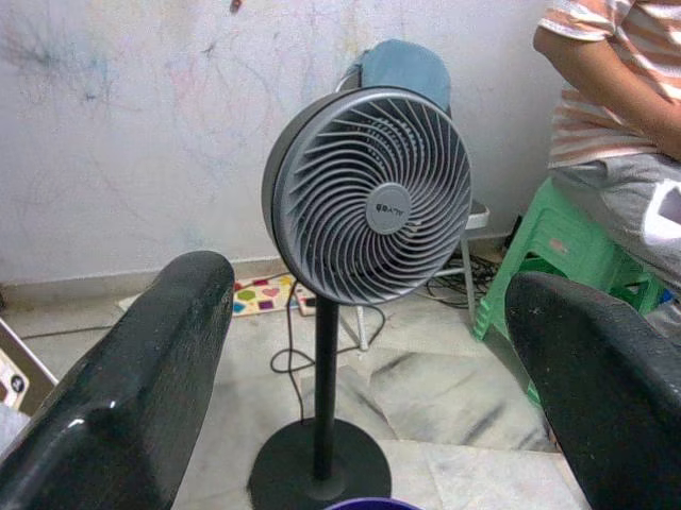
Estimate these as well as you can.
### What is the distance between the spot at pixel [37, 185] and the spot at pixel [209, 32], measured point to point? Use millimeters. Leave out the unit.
595

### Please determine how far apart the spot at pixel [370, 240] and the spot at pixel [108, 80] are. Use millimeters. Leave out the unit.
934

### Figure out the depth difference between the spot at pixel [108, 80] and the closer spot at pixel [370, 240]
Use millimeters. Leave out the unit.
559

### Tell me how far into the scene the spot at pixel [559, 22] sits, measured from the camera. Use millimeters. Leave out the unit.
792

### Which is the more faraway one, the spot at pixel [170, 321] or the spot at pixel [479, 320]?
spot at pixel [479, 320]

